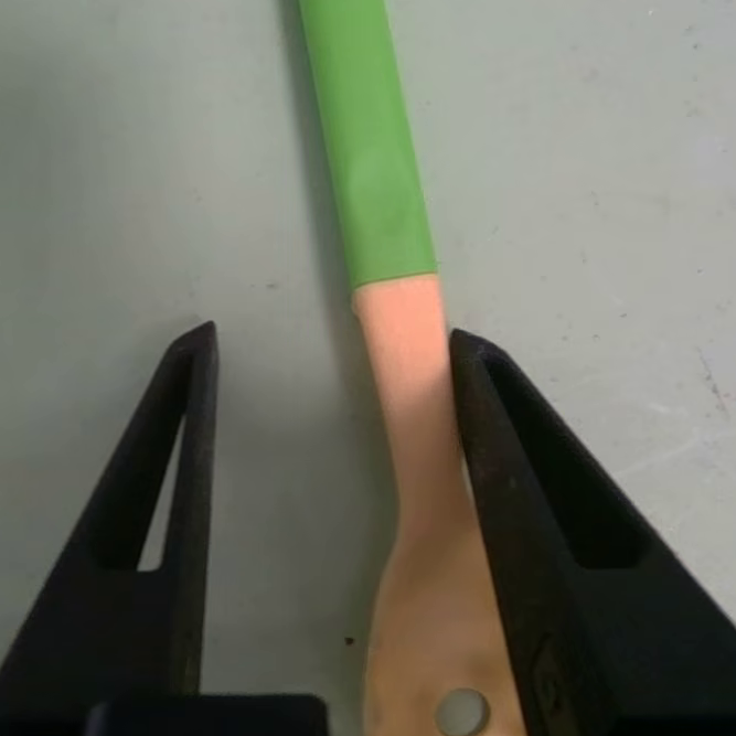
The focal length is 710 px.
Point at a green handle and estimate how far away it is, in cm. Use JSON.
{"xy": [365, 140], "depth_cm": 10.6}
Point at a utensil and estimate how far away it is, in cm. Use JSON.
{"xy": [413, 417], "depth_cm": 11.4}
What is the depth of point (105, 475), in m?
0.10
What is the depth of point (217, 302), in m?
0.12
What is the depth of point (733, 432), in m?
0.11
